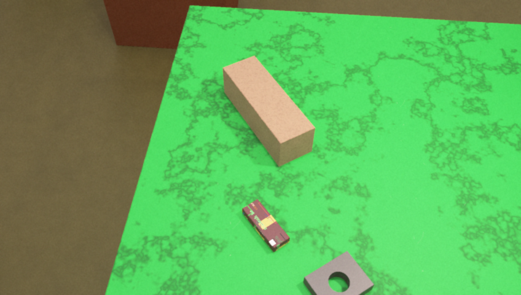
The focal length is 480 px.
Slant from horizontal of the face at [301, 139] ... 90°
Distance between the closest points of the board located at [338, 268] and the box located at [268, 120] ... 170 millimeters
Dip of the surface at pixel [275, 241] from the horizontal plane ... 1°
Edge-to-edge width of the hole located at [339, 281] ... 27 millimeters
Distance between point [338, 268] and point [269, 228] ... 106 millimeters
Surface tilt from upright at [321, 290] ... 90°
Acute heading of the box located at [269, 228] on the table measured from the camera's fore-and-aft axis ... 36°
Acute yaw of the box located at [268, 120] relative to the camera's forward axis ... 30°
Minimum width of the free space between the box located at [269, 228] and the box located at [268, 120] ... 73 millimeters
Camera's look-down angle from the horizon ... 52°
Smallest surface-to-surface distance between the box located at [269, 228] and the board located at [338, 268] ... 55 millimeters
